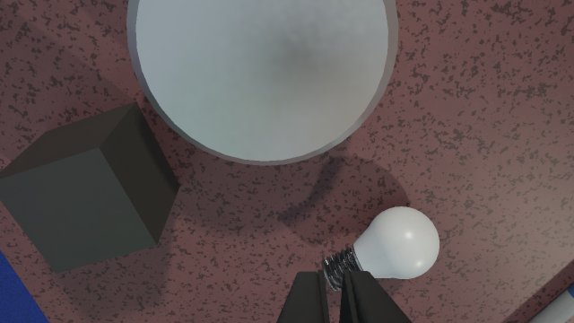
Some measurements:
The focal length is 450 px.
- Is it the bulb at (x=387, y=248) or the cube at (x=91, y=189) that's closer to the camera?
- The cube
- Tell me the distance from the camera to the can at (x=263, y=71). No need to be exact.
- 14 centimeters
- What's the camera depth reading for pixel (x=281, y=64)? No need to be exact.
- 14 centimeters
